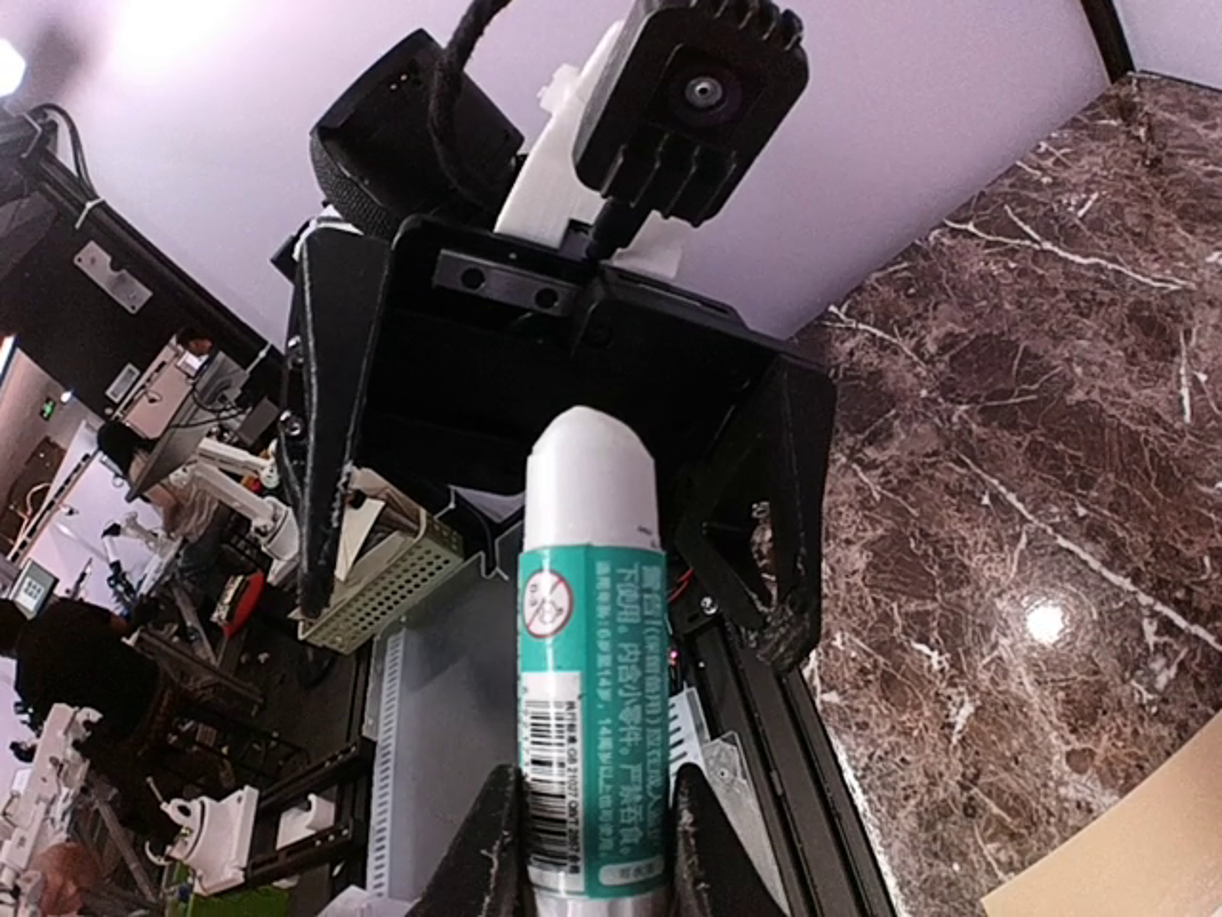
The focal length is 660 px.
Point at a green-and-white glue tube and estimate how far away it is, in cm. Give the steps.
Location: (592, 572)
Opposite edges: (519, 662), (664, 661)
Span in pixels = sqrt((664 - 519)^2 + (662 - 661)^2) = 145 px
True span: about 2.1 cm
Distance from the camera = focal length * true span / span in pixels = 660 * 2.1 / 145 = 9.6 cm
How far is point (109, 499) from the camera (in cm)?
292.0
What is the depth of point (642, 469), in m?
0.101
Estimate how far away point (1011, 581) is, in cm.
35.0
